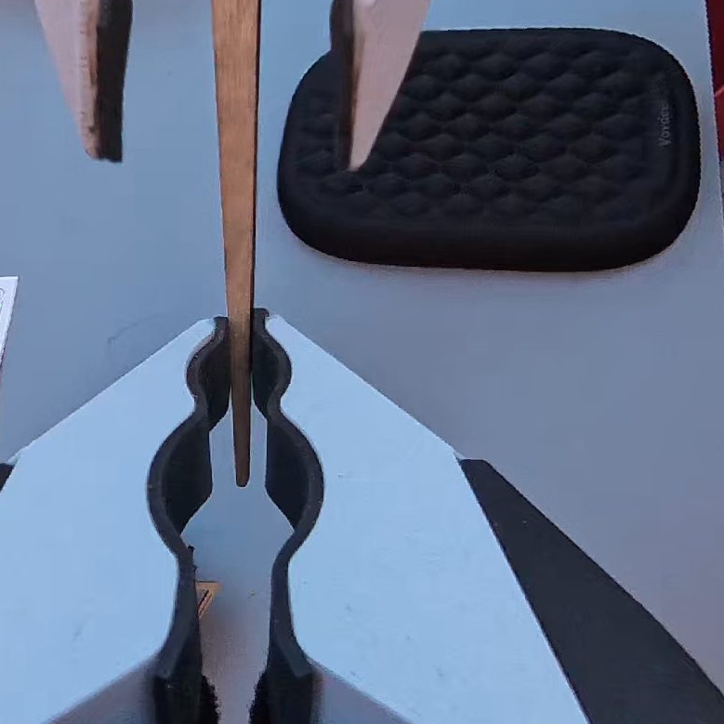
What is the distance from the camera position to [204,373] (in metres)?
0.115

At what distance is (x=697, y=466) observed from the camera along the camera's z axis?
1.015 ft

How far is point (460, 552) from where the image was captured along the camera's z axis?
8.5cm

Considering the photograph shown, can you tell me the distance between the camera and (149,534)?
0.081 meters

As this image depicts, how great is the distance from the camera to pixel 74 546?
0.258ft

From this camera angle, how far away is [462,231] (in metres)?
0.337

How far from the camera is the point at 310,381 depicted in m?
0.112

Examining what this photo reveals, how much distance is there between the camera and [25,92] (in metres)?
0.414
